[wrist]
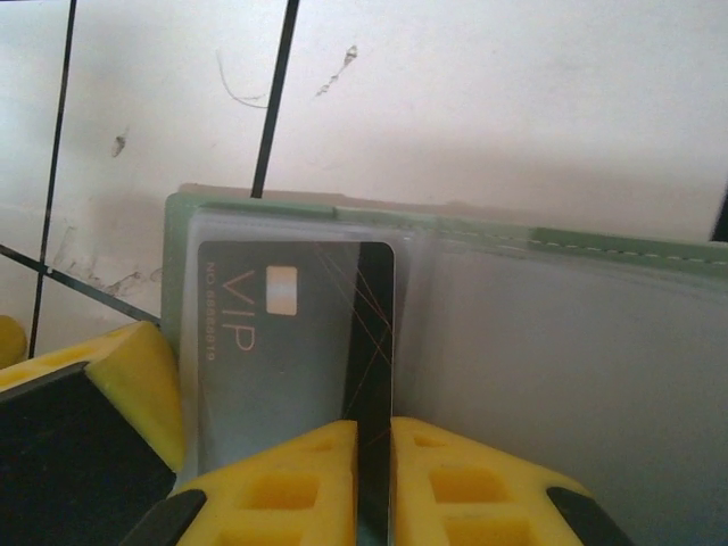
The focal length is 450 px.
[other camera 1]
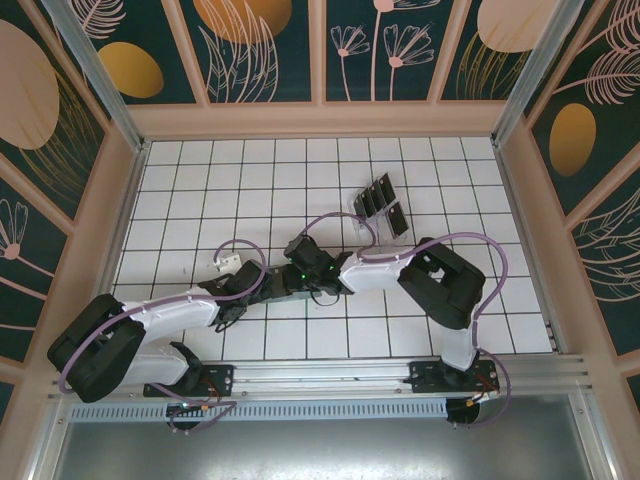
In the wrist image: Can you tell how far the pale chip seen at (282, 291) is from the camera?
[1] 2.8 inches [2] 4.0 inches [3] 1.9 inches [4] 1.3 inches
2
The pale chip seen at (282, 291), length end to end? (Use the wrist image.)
0.4 inches
